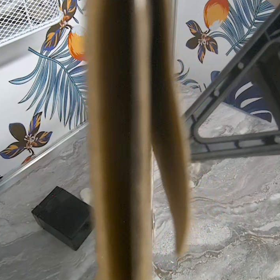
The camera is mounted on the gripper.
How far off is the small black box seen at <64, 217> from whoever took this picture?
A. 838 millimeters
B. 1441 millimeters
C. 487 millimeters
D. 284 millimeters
C. 487 millimeters

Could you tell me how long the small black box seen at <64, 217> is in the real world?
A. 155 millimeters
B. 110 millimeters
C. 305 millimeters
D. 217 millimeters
B. 110 millimeters

